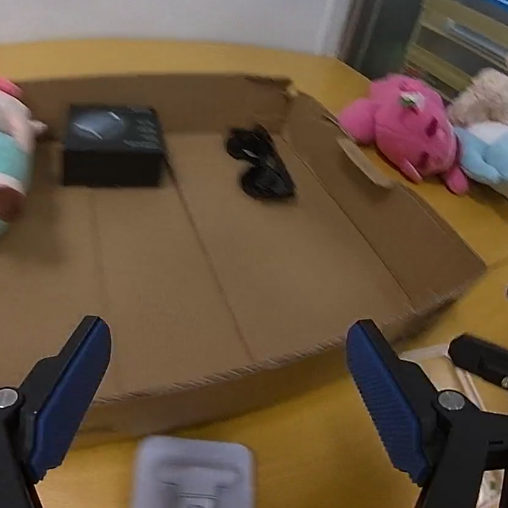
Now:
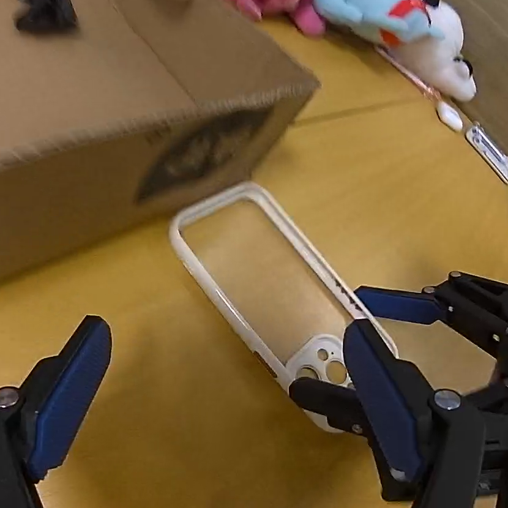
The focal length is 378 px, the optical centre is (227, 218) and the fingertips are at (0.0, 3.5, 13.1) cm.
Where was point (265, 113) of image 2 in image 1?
[457, 299]
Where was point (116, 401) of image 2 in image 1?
[336, 489]
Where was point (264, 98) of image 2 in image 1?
[460, 292]
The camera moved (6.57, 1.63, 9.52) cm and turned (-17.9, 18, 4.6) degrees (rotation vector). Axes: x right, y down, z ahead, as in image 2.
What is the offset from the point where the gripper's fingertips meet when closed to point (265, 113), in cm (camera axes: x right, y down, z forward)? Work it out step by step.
Match in image 1: (457, 299)
Lens distortion: too large to triangulate
Depth by eye ≈ 17.1 cm
Right of the camera ≈ 1.8 cm
Down from the camera ≈ -4.9 cm
Offset = (right, down, depth) − fingertips = (1.8, -4.9, 17.1) − (0.0, 3.5, 13.1) = (1.8, -8.4, 4.0) cm
Between the fingers? no
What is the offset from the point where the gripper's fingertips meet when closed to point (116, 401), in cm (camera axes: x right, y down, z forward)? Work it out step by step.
Match in image 1: (336, 489)
Lens distortion: too large to triangulate
Depth by eye ≈ 14.7 cm
Right of the camera ≈ -4.9 cm
Down from the camera ≈ 8.1 cm
Offset = (right, down, depth) − fingertips = (-4.9, 8.1, 14.7) − (0.0, 3.5, 13.1) = (-4.9, 4.6, 1.6) cm
Between the fingers? no
